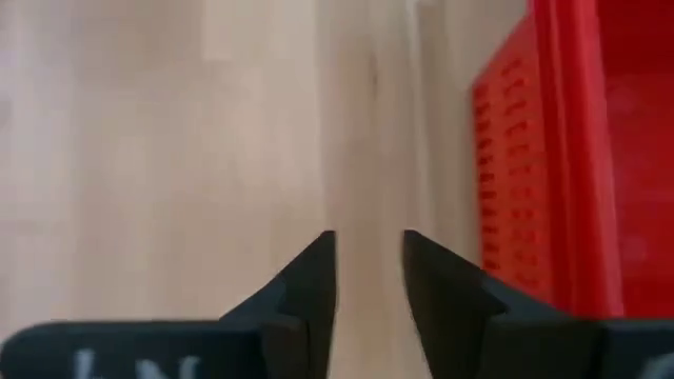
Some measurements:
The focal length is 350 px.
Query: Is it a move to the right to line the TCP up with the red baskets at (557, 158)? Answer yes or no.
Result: Yes
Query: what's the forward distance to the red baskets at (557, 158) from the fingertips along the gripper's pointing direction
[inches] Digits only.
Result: 1.2
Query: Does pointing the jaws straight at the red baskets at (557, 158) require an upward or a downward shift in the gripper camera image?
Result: up
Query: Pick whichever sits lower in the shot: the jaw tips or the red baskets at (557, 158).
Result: The jaw tips
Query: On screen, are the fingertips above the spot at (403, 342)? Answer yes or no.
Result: Yes
